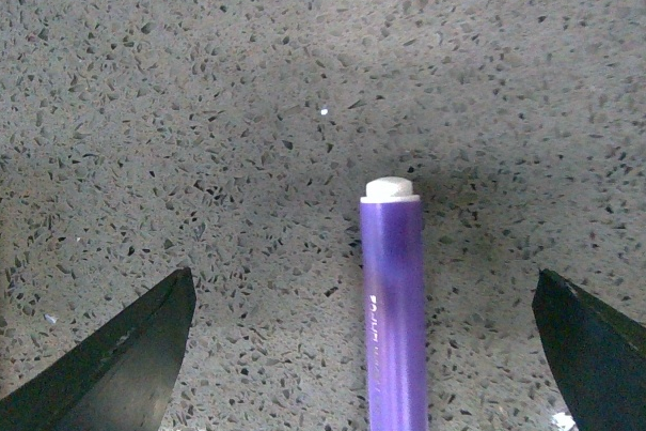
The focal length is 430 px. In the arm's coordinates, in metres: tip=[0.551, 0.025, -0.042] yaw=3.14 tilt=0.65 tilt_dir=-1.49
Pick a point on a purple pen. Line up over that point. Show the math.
Purple pen: at (391, 206)
Where the gripper would land: (356, 281)
Offset right in the picture ≈ 0.009 m
Offset up in the picture ≈ 0.019 m
Picture right, in the arm's axes = (cos(yaw), sin(yaw)) = (cos(3.14), sin(3.14)) = (-1.000, 0.002)
Picture up, in the arm's axes = (-sin(yaw), cos(yaw)) = (-0.002, -1.000)
Move = offset right × picture right + offset up × picture up = 0.009 × (-1.000, 0.002) + 0.019 × (-0.002, -1.000) = (-0.009, -0.019) m
Target = tip + move = (0.551, 0.025) + (-0.009, -0.019) = (0.542, 0.006) m
Distance to move = √((-0.009)² + (-0.019)²) = 0.021 m
Lined up already (within 0.02 m)? 0.021 ≥ 0.02, so no
